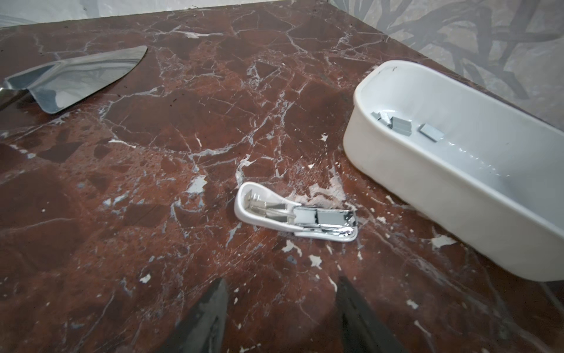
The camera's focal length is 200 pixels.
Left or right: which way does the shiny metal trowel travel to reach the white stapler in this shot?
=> right
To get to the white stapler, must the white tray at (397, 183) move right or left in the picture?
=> left
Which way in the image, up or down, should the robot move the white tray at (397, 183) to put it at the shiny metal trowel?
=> up
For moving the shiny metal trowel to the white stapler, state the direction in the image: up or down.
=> down
